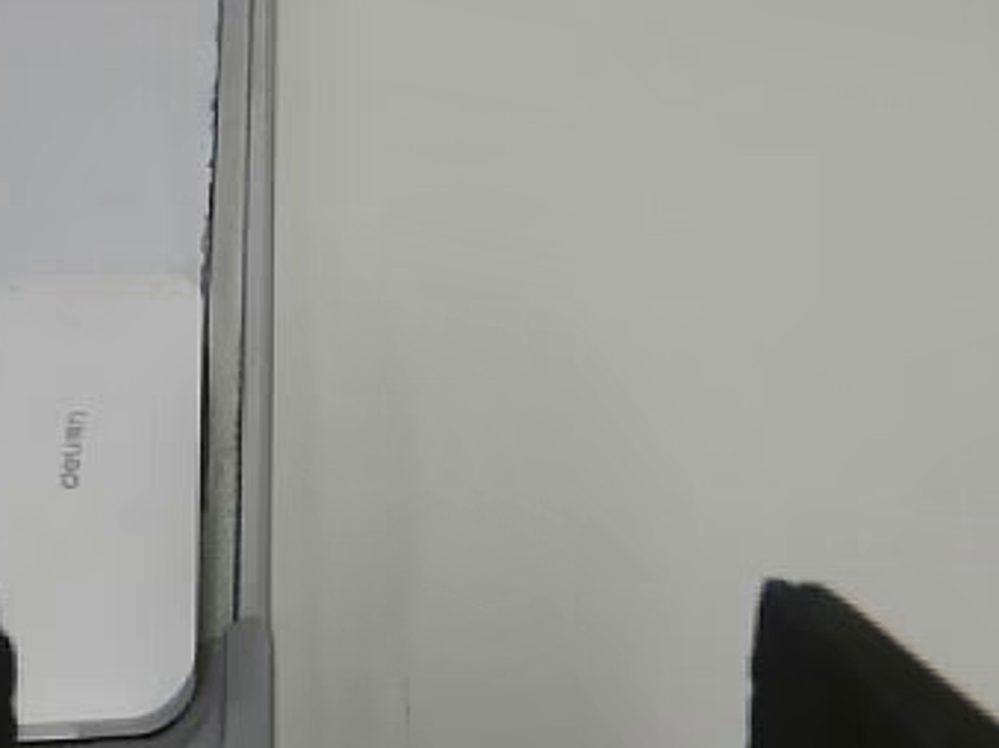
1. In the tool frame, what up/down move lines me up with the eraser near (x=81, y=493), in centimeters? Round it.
down by 10 cm
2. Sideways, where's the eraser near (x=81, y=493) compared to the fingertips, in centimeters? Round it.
left by 7 cm
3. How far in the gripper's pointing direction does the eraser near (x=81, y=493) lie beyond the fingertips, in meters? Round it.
0.22 m
